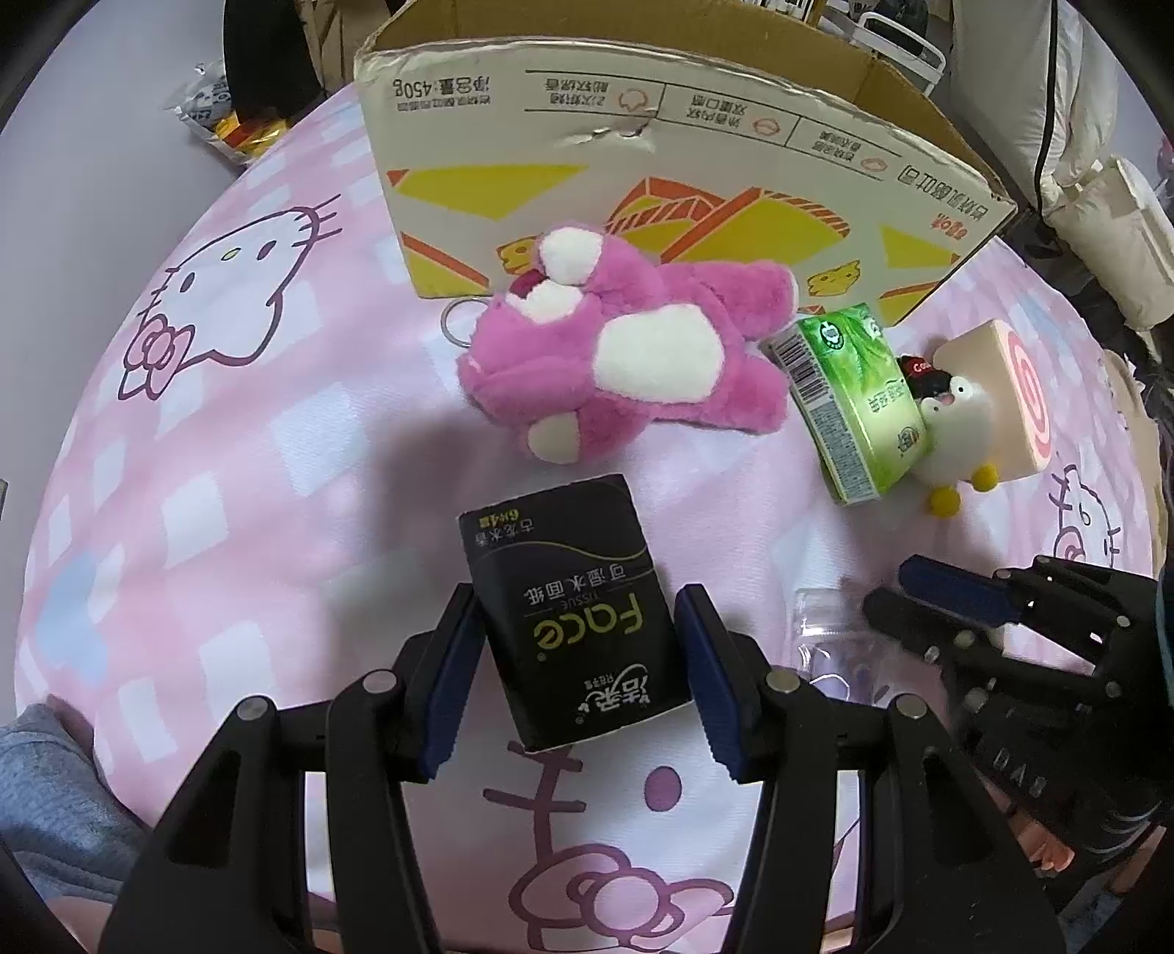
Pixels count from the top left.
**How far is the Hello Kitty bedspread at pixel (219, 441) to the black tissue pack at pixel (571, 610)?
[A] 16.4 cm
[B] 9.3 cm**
A

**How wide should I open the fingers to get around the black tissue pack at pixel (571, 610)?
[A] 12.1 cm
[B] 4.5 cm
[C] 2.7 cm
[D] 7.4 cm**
B

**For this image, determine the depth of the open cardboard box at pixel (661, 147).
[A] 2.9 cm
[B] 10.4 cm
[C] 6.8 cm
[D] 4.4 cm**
B

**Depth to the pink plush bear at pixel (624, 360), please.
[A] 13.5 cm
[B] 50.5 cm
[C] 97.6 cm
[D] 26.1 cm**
A

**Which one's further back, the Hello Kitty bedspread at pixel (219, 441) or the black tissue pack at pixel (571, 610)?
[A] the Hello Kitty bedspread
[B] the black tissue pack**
A

